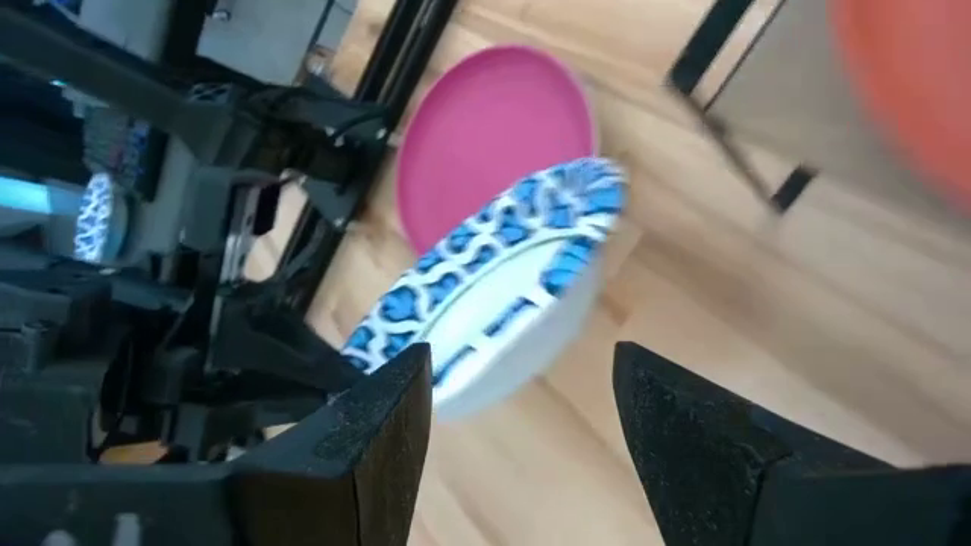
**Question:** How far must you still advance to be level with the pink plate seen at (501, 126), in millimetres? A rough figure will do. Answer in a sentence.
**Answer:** I'd say 342 millimetres.

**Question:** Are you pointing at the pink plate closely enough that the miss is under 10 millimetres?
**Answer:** no

